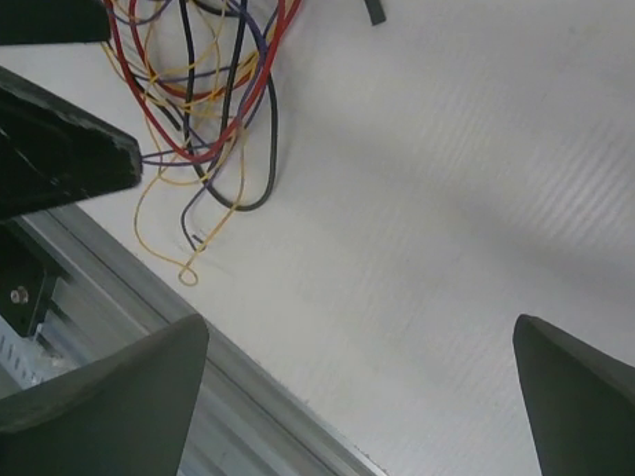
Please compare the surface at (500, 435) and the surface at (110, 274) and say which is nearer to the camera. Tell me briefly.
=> It looks like the surface at (500, 435) is nearer.
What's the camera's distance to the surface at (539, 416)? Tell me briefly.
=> Around 13 cm.
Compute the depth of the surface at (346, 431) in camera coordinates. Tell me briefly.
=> Maybe 29 cm.
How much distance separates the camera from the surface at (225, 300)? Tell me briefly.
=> 33 cm, roughly.
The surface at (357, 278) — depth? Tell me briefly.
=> It's about 28 cm away.
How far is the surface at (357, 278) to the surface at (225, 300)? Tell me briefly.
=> My estimate is 9 cm.
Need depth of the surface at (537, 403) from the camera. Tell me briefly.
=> About 13 cm from the camera.
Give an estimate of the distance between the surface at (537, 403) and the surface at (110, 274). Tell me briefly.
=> That's roughly 32 cm.
